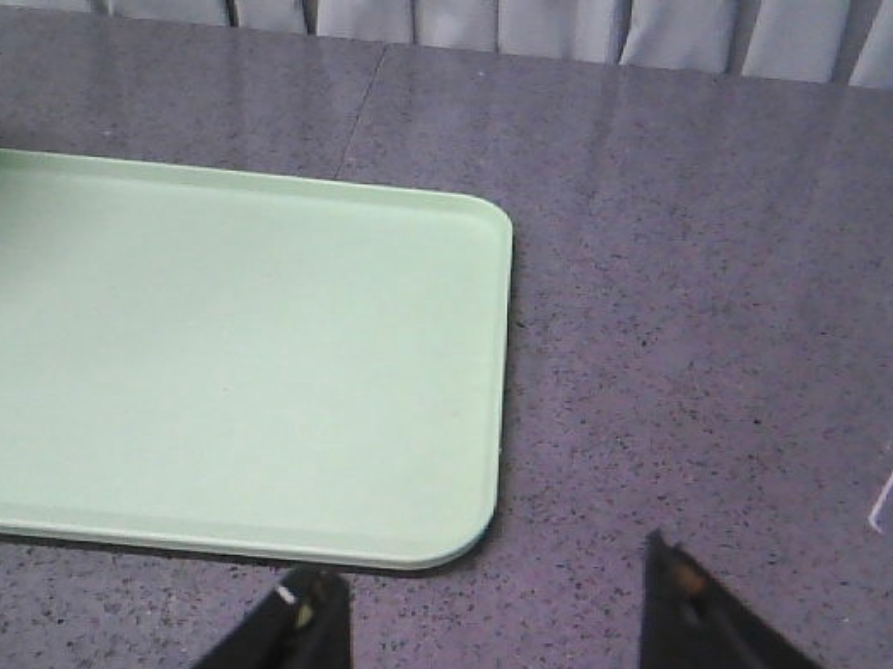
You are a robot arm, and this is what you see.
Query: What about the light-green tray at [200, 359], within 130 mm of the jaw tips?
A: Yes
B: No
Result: B: No
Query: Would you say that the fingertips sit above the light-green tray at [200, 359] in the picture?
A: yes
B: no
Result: B: no
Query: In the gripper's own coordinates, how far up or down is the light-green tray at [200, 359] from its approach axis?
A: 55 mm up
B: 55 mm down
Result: B: 55 mm down
